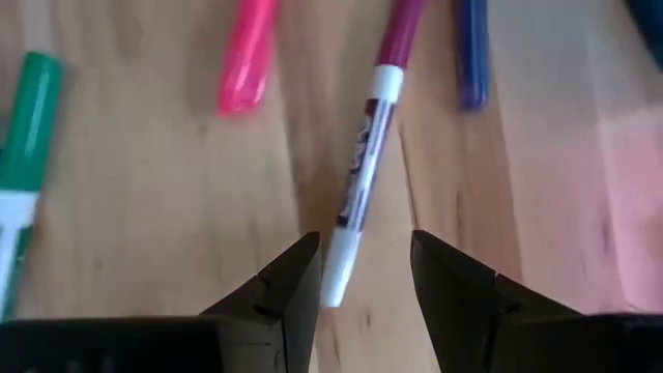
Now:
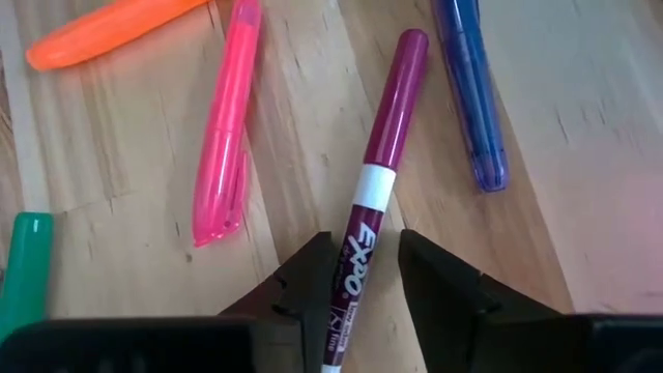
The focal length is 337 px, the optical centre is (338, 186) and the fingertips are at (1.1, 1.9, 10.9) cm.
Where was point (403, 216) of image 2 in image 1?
[400, 124]
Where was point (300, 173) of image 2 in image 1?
[316, 71]
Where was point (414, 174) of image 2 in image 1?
[412, 86]
